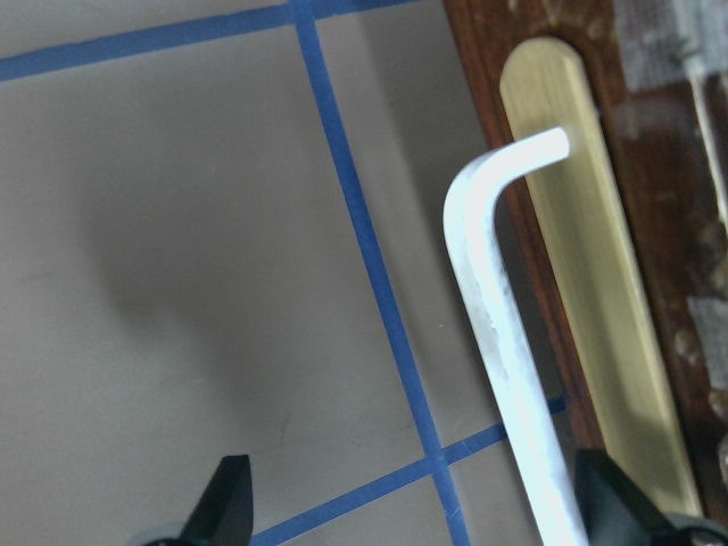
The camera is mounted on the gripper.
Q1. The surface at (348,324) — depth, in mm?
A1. 266

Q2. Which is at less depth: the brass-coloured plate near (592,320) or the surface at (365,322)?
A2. brass-coloured plate near (592,320)

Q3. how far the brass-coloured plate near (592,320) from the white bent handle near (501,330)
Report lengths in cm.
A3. 3.8

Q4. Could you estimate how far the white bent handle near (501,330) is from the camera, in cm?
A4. 13.9

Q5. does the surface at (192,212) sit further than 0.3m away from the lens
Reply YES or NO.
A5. NO

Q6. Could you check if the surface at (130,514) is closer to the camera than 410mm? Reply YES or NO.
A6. YES

